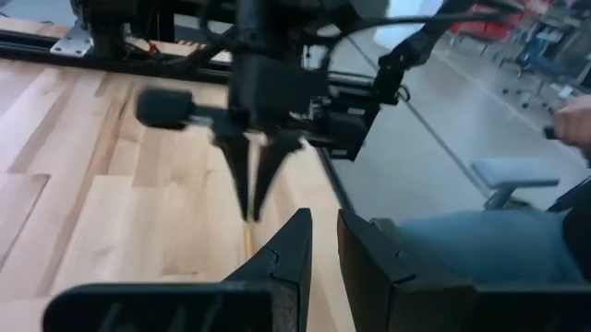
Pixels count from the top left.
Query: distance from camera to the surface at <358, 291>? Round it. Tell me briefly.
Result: Around 0.08 metres.
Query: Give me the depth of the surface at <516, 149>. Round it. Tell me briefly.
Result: Roughly 2.91 metres from the viewpoint.
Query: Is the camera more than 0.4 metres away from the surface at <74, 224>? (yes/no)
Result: No.
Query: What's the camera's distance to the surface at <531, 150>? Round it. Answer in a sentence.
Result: That's 2.98 metres.
